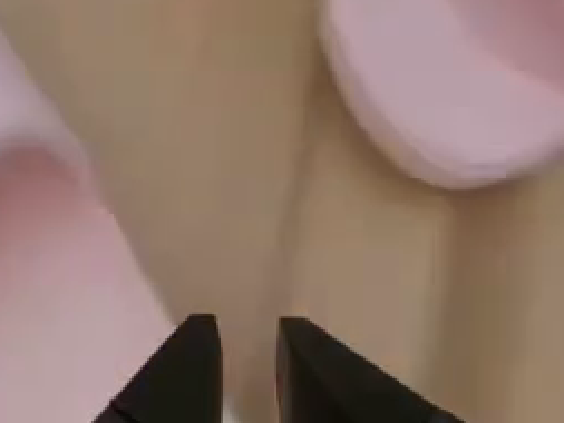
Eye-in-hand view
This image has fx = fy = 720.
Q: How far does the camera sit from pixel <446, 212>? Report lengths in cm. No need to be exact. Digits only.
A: 23
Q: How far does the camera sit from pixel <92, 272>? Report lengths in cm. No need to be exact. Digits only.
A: 21
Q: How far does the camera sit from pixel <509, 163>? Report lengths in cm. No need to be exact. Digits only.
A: 22
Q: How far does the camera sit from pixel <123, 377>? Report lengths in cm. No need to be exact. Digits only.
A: 20
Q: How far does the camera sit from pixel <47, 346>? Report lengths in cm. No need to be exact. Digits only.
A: 20
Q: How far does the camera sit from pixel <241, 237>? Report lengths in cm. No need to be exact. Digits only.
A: 22
